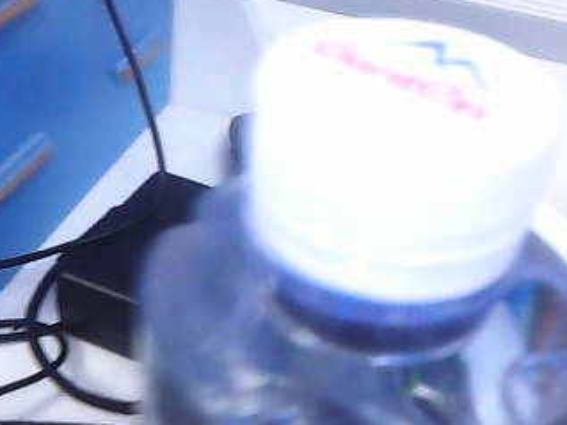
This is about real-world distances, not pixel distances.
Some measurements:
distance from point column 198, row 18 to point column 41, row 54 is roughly 136 mm
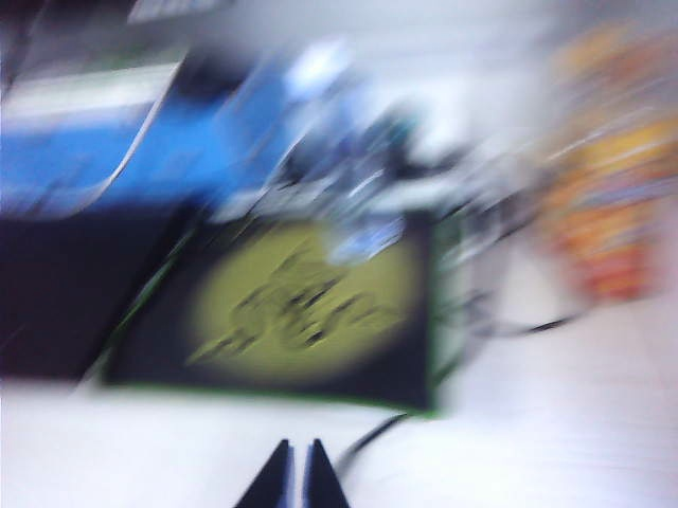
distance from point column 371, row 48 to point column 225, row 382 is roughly 484 mm
